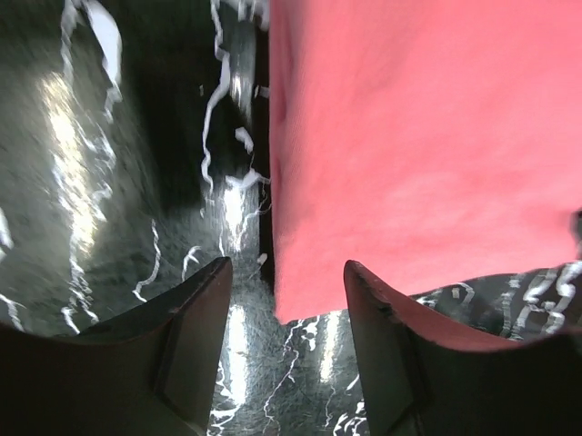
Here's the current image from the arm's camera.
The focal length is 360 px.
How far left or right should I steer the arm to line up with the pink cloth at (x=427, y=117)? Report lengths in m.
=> 0.060 m to the right
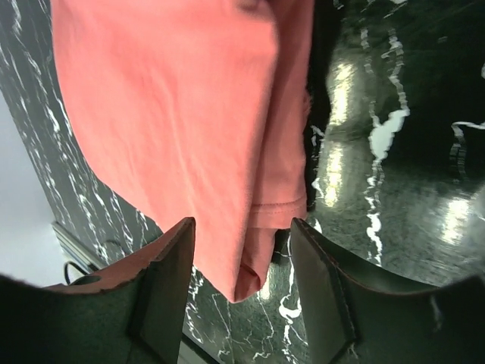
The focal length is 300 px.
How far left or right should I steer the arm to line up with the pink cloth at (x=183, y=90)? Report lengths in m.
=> 0.039 m to the left
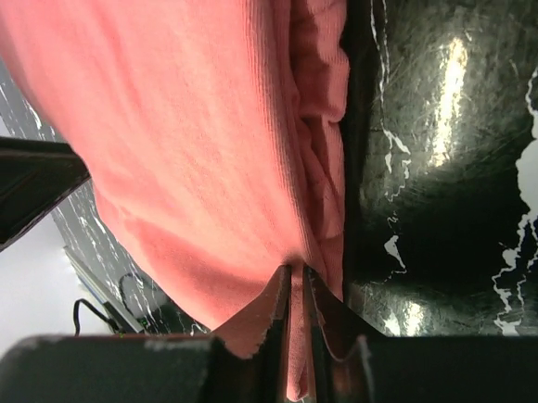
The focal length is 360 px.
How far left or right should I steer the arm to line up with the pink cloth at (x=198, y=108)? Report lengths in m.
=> 0.030 m to the left
